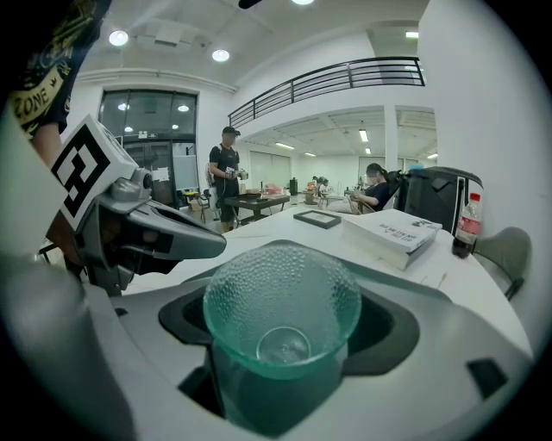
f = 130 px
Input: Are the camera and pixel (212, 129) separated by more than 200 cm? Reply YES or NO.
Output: YES
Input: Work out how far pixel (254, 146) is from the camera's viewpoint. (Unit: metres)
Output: Somewhere near 5.480 m.
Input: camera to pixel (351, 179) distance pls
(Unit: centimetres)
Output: Around 528.3 cm.
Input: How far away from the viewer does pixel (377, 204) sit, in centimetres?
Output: About 123.1 cm from the camera.
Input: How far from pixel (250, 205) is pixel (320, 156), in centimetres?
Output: About 563.6 cm apart.
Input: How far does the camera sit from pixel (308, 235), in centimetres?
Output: 35.0 cm.
